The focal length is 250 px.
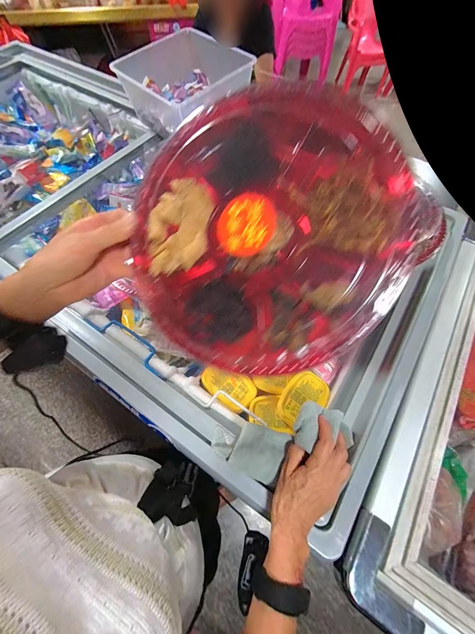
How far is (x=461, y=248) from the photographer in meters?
0.607

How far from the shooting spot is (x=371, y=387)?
17.26 inches

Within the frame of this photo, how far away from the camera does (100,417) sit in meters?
1.298

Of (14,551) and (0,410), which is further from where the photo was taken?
(0,410)

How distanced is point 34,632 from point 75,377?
4.673ft

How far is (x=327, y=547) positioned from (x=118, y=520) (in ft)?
0.930

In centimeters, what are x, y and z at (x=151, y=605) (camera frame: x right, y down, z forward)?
(-6.0, 20.1, 17.5)

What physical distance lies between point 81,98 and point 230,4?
77.7 centimetres

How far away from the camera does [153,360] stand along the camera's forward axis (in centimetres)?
52.1

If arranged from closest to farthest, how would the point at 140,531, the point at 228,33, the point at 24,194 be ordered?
the point at 140,531 < the point at 24,194 < the point at 228,33

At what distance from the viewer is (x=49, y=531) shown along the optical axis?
18.5cm

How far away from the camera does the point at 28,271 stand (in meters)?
0.230

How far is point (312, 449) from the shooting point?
1.162 ft

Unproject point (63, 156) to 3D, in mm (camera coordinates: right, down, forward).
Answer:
(-638, -590, 922)

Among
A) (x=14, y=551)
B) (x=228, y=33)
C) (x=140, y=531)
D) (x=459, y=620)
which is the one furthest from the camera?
(x=228, y=33)

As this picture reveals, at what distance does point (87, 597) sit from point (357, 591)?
1.254 feet

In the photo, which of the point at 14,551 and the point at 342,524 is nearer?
the point at 14,551

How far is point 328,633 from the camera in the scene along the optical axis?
94.4 cm

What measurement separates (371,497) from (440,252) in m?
0.526

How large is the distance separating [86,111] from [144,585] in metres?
1.415

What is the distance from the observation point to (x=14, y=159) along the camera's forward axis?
2.885 ft

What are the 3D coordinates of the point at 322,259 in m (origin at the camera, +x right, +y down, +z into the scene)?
(0.075, -0.051, 0.221)

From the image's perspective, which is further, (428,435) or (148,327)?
(148,327)
